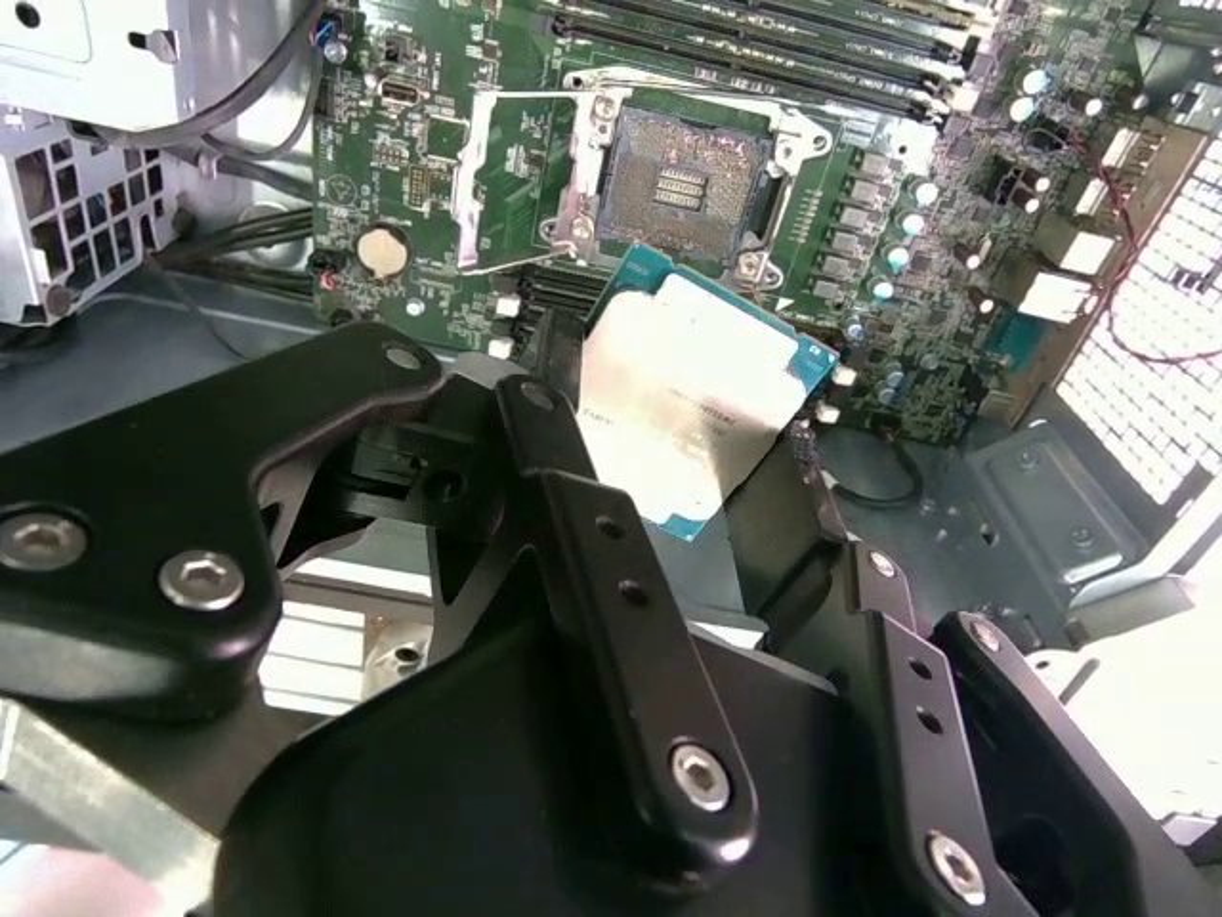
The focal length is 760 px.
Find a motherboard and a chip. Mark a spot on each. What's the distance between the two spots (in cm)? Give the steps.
Motherboard: pixel (871, 167), depth ~ 28.5 cm
Chip: pixel (680, 182), depth ~ 29.3 cm
Offset in the image plane ~ 7.2 cm
Depth offset = 29.3 - 28.5 = 0.8 cm
Distance = sqrt(offset in the image plane**2 + depth offset**2) = sqrt(7.2**2 + 0.8**2) = 7.2 cm
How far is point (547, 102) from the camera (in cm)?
28.0
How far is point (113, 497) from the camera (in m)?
0.066
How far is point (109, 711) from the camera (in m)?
0.060
